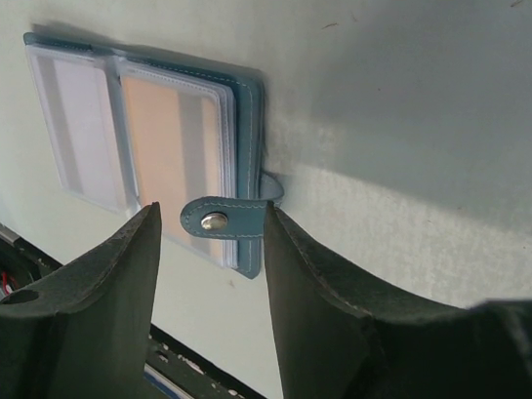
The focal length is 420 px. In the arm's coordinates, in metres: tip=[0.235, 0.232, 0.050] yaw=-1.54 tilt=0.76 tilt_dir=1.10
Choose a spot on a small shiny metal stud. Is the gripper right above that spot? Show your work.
Small shiny metal stud: at (213, 222)
Spot straight below the gripper: (210, 212)
Gap right in the picture ~ 0.002 m
Gap up in the picture ~ -0.003 m
Picture right, in the arm's axes = (cos(yaw), sin(yaw)) = (cos(-1.54), sin(-1.54)) = (0.031, -1.000)
Picture up, in the arm's axes = (-sin(yaw), cos(yaw)) = (1.000, 0.031)
Move = gap right * picture right + gap up * picture up = 0.002 * (0.031, -1.000) + (-0.003) * (1.000, 0.031) = (-0.003, -0.002) m
New position = tip + move = (0.235, 0.232) + (-0.003, -0.002) = (0.232, 0.230) m
Distance to move = sqrt((-0.003)**2 + (-0.002)**2) = 0.004 m
Lined up (within 0.02 m)? 0.004 < 0.02, so yes
